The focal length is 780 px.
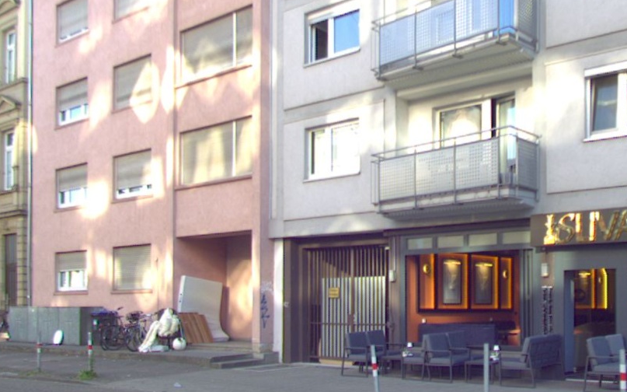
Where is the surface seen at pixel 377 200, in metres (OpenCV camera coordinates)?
(1.42, 0.10, 16.74)

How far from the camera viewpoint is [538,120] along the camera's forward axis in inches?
592

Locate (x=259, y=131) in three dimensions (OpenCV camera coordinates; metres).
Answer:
(-1.36, -1.56, 20.35)

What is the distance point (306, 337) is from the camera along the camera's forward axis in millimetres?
19804

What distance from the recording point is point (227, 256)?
2386cm

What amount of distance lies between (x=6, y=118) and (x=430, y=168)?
20835 mm

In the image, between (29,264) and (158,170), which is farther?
(29,264)

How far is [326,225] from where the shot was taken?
18.7 meters

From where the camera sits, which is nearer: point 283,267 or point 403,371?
point 403,371

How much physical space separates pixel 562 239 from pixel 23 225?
21703mm

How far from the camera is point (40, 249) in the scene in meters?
28.9

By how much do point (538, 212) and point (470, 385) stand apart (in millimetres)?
3497

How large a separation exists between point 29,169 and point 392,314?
1588cm

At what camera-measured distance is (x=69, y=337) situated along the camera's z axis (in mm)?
25071

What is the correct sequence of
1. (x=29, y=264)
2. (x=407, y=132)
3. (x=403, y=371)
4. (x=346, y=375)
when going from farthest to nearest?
(x=29, y=264) → (x=407, y=132) → (x=346, y=375) → (x=403, y=371)

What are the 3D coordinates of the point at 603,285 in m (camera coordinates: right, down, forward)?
(9.60, 2.82, 24.81)

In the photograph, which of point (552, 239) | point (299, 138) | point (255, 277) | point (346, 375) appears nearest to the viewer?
point (552, 239)

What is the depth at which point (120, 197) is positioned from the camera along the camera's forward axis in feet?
84.4

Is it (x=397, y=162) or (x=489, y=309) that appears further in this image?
(x=489, y=309)

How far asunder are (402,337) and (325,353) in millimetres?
3016

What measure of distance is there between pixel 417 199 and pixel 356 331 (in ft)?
14.5

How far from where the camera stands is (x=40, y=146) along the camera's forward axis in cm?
2946

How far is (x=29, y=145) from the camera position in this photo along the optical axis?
29.9 meters
